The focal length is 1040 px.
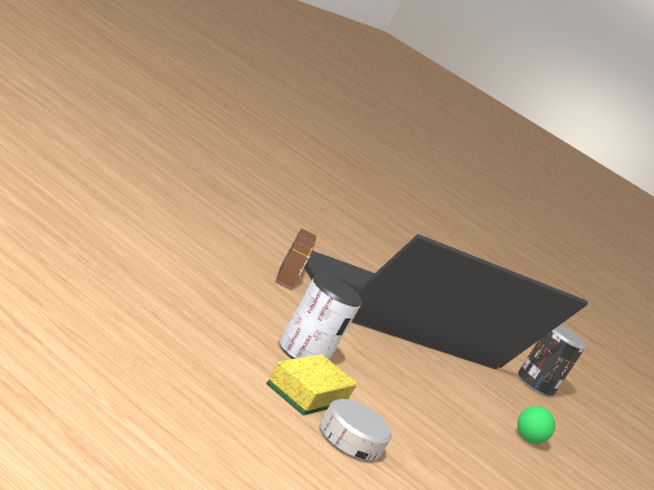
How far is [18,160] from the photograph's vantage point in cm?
156.5

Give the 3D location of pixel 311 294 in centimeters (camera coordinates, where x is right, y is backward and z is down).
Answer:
(-2.1, -138.8, 6.6)

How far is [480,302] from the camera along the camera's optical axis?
1.63 m

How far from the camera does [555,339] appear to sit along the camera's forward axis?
5.767ft

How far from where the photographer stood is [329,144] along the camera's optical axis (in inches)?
108.27

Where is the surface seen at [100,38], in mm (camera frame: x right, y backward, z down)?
(-539, -2535, -492)

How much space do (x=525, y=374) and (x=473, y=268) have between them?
32.3cm

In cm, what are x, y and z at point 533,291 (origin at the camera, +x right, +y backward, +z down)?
(32.2, -161.5, 7.3)

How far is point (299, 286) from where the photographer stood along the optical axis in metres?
1.68

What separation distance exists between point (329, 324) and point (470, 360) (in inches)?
17.80

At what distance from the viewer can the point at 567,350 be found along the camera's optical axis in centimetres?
175.3

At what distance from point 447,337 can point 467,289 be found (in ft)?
0.43

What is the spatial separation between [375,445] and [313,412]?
0.10 m

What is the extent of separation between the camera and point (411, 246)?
1.51 m

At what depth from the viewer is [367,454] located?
48.49 inches

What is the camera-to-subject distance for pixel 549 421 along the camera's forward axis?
153.3cm
